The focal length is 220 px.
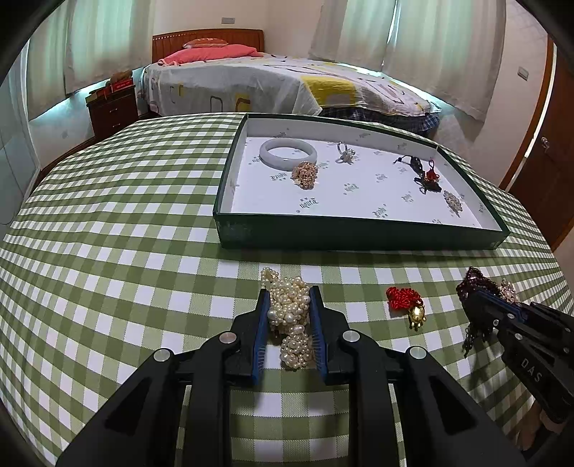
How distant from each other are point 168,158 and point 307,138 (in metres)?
0.195

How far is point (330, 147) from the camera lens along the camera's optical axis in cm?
28.6

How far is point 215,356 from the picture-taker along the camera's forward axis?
6.5 centimetres

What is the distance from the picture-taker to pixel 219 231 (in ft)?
0.464

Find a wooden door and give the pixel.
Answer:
(545, 151)

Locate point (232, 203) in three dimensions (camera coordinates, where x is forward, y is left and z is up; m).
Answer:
(0.187, 0.051, 0.032)

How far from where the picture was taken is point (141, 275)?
0.132 meters

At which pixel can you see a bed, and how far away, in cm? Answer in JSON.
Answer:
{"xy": [273, 86], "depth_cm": 47.5}

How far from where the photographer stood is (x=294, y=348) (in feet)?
0.359

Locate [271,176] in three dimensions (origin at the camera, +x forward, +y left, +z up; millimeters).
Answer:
(222, 19, 67)

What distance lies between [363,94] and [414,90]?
1158 mm

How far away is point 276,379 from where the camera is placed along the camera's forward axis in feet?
0.338

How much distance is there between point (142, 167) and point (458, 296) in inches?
14.58

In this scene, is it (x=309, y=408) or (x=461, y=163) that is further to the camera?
(x=461, y=163)

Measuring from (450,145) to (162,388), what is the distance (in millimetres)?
1925

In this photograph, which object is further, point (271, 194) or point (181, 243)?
point (271, 194)

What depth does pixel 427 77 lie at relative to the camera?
101.3 cm

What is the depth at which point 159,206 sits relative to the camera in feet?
0.589

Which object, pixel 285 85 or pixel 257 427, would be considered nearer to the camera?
pixel 257 427

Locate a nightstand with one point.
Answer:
(113, 107)
